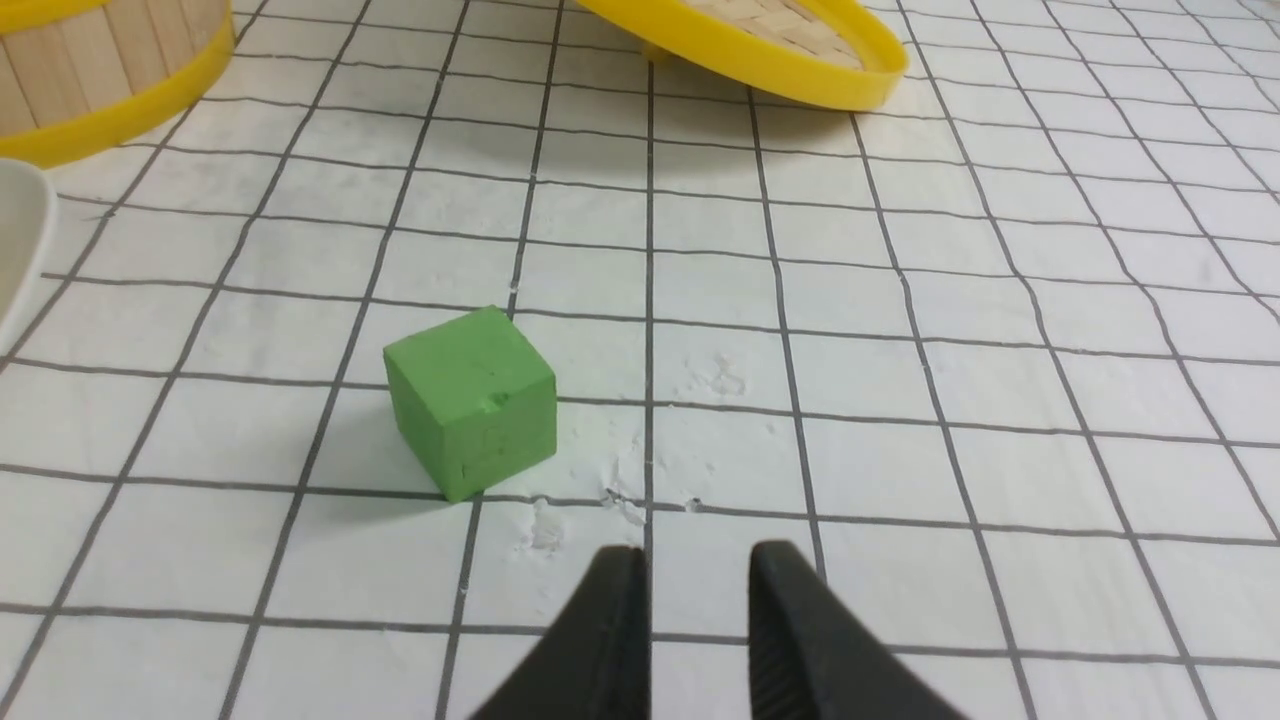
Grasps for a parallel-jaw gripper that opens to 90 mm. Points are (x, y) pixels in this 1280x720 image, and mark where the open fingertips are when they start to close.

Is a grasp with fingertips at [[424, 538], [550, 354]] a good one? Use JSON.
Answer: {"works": true}

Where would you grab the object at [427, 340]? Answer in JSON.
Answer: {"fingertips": [[380, 472], [558, 390]]}

